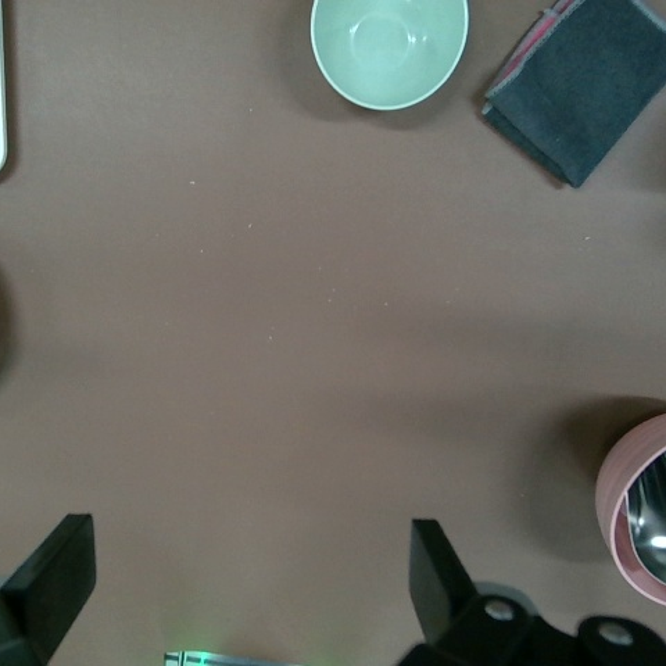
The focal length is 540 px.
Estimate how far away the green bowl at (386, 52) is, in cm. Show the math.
True size ≈ 11.5 cm
Edges: (315, 55), (459, 55)
Size in the image = 459 - 315 = 144 px
Distance = focal length · true size / size in the image = 540 · 11.5 / 144 = 43.1 cm
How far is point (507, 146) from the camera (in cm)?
47.9
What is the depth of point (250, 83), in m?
0.469
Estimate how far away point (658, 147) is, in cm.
47.6
